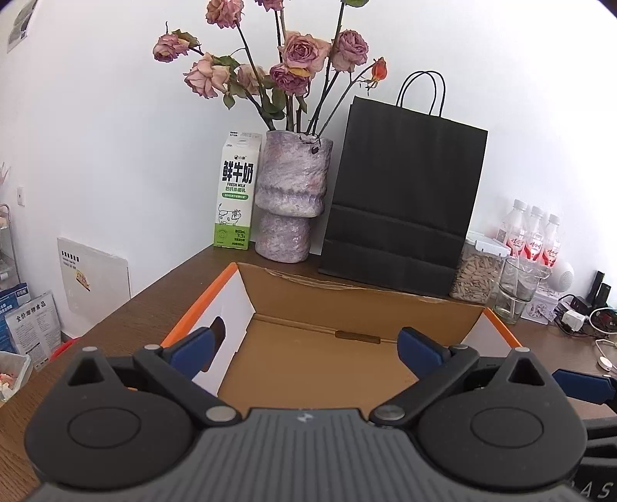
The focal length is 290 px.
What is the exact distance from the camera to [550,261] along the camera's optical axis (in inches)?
19.57

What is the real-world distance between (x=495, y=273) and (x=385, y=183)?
11.28 inches

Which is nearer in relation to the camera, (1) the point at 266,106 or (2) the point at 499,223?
(1) the point at 266,106

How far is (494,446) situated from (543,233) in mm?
699

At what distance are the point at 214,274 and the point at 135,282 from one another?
1.644 ft

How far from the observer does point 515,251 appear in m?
0.50

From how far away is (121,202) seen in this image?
0.70 metres

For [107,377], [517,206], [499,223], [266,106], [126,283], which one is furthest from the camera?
[126,283]

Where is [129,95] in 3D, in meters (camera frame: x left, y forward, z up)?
(0.492, 0.596, 0.454)

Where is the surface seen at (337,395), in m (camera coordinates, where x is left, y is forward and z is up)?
(-0.030, 0.255, -0.132)

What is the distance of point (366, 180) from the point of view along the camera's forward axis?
478mm

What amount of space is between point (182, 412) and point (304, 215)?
0.47 meters

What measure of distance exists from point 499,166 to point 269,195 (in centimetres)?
50.0

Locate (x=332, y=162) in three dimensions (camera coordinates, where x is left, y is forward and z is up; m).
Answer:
(-0.052, 0.554, 0.192)

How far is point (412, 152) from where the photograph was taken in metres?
0.45

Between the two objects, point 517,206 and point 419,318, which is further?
point 517,206

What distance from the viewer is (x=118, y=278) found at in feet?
2.59

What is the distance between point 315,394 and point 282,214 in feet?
1.09

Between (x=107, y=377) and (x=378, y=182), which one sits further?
(x=378, y=182)

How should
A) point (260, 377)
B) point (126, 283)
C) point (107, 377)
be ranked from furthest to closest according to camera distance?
point (126, 283) → point (260, 377) → point (107, 377)

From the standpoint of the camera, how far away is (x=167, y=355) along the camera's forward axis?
9.5 cm

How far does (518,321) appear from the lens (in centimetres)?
45.5

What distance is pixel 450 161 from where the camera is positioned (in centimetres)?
43.6
